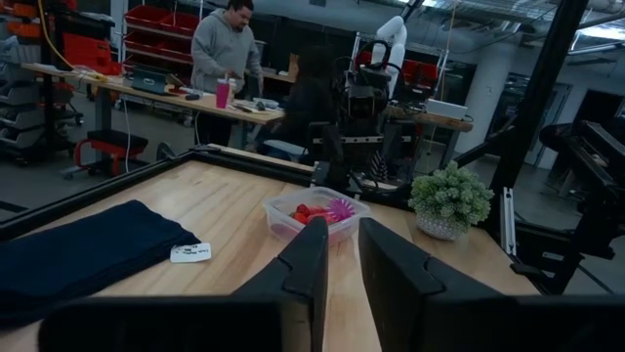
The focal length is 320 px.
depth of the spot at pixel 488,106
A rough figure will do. 505 centimetres
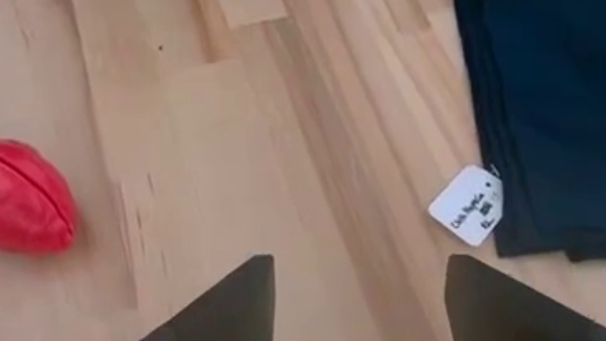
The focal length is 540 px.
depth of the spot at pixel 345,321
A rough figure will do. 27 centimetres
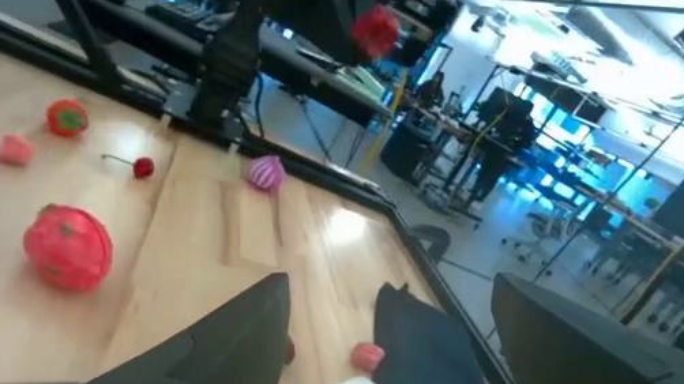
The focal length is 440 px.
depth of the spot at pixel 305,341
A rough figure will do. 39 centimetres
